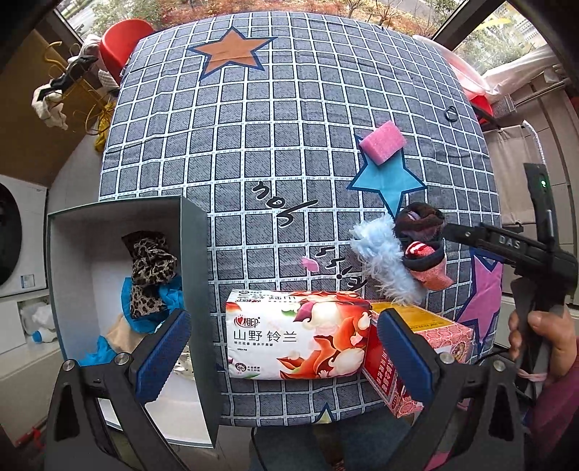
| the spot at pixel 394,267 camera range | 9.5 in |
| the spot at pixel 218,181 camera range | 10.5 in |
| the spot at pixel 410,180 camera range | 11.2 in |
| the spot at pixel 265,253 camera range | 10.6 in |
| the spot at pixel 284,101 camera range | 10.7 in |
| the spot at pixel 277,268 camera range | 10.7 in |
